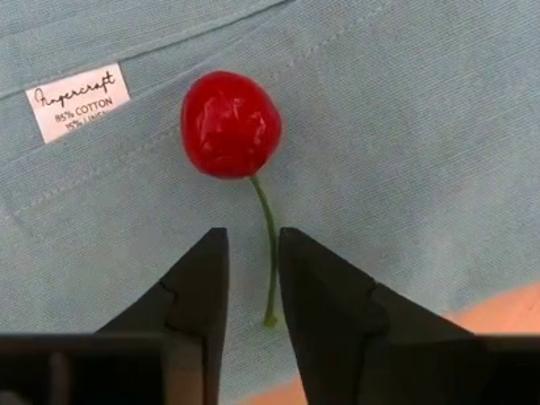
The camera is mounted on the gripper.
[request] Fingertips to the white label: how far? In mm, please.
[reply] about 60 mm
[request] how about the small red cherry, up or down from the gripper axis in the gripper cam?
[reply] up
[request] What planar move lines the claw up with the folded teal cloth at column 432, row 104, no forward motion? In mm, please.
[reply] right 45 mm, then up 33 mm
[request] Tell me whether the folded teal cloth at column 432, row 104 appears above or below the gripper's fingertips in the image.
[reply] above
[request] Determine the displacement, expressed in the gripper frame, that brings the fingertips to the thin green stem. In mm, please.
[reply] right 3 mm, then up 2 mm, then forward 7 mm
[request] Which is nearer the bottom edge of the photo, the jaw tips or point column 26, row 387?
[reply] point column 26, row 387
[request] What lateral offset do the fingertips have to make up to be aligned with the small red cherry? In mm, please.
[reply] left 8 mm
